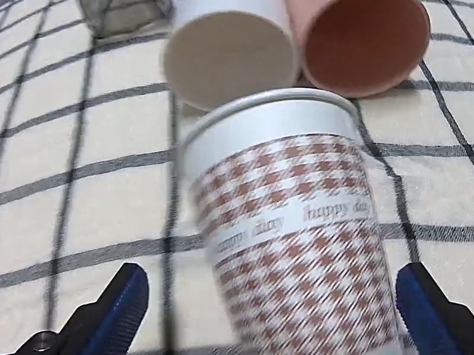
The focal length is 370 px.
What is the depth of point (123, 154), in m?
0.189
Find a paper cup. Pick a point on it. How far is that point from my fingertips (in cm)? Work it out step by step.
Where the fingertips would meet: pixel (270, 265), depth ~ 13.1 cm
Paper cup: pixel (274, 173), depth ~ 10.4 cm
Forward = object depth - fingertip depth = 10.4 - 13.1 = -2.7 cm
Right of the fingertips ~ 0.1 cm
Down from the fingertips ~ -3.4 cm
Total distance = sqrt(forward**2 + right**2 + down**2) = sqrt((-2.7)**2 + 0.1**2 + (-3.4)**2) = 4.3 cm
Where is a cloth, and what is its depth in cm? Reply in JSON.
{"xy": [39, 181], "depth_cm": 17.9}
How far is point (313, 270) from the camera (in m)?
0.098
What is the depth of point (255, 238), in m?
0.101
